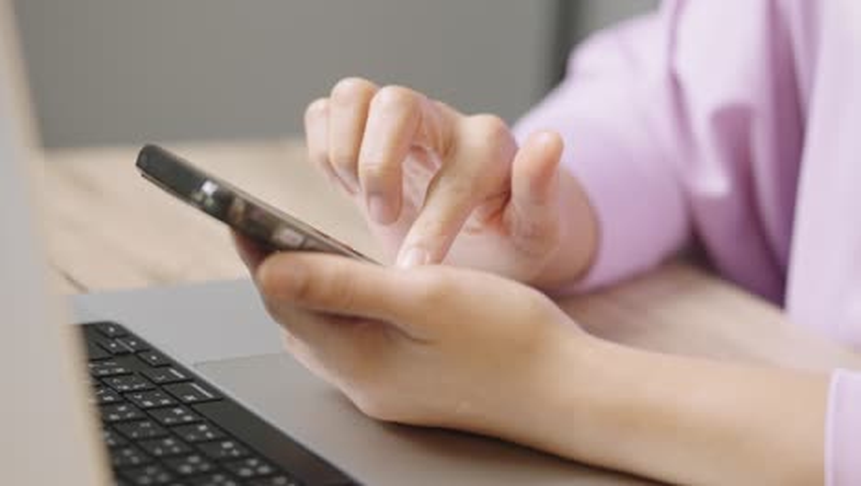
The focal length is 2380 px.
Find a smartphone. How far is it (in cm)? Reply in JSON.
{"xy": [236, 207], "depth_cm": 91.0}
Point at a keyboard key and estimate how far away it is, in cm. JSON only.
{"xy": [192, 393], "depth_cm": 104.3}
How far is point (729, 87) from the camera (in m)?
1.44
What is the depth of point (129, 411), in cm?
100.0
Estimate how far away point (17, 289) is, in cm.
76.0
